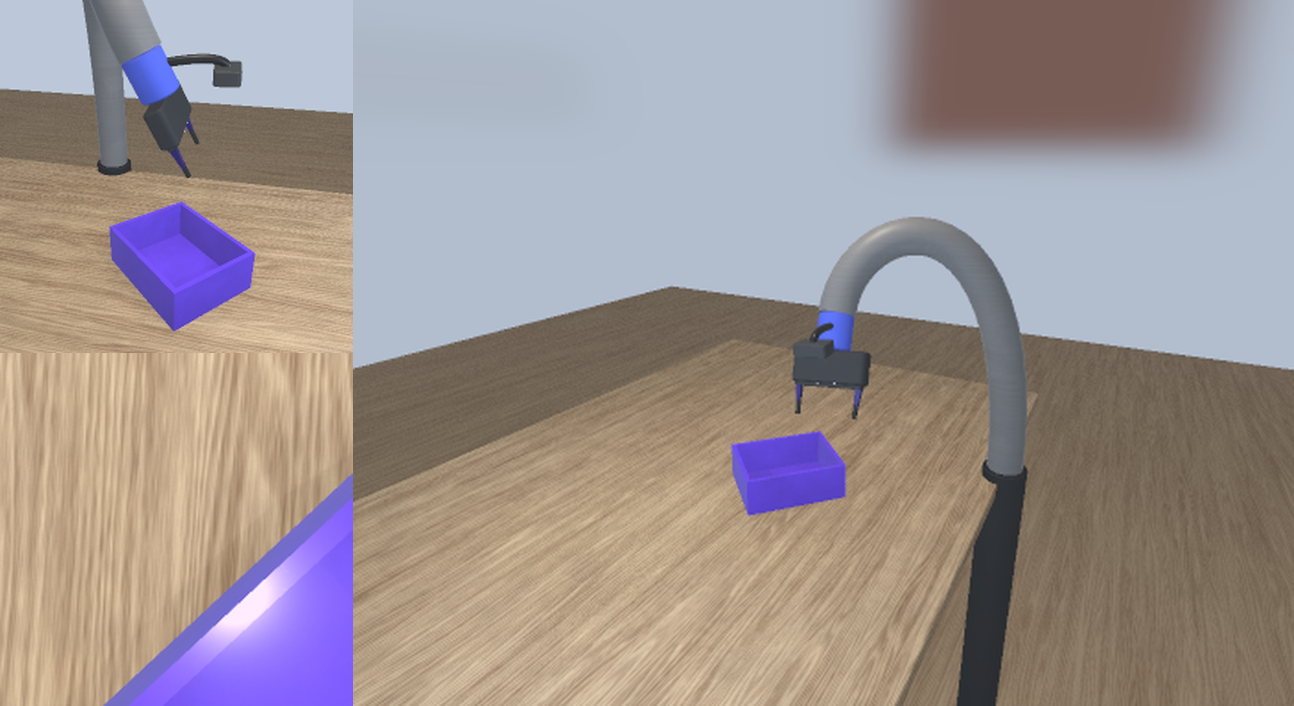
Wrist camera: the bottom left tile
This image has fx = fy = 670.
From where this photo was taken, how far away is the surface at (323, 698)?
11.7 in
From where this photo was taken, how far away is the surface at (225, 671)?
11.8 in
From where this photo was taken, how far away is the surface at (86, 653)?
11.9 in
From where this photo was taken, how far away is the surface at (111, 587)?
11.9 in
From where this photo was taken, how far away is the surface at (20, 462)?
12.0 in
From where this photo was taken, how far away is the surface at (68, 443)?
12.0 in
